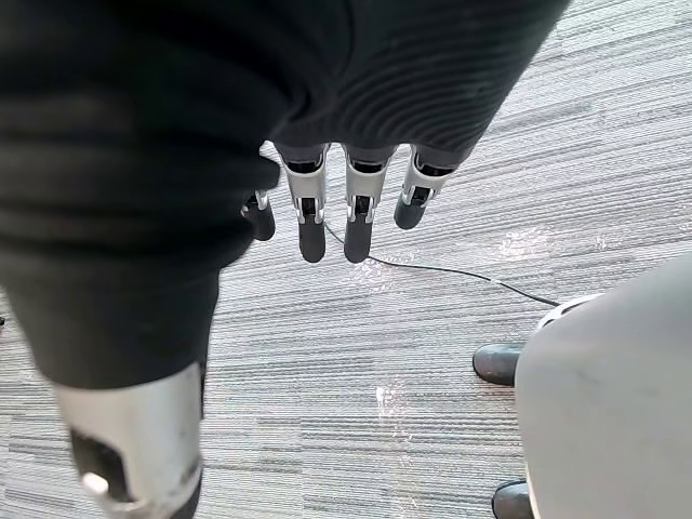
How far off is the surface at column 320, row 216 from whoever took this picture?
150mm

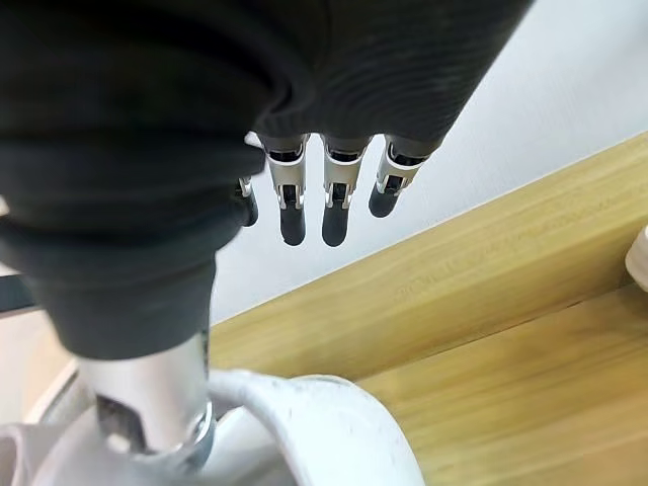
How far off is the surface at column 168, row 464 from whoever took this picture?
80mm

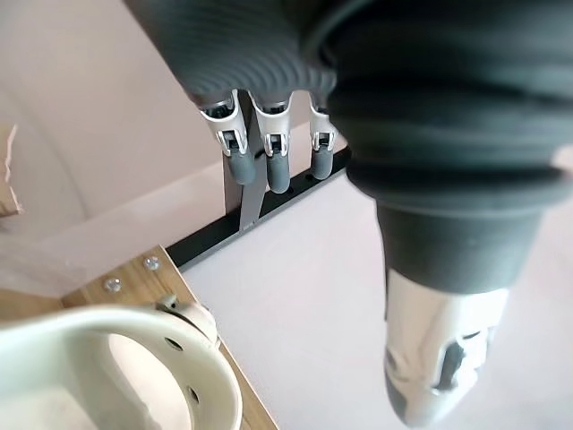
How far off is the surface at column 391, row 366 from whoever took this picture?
66mm

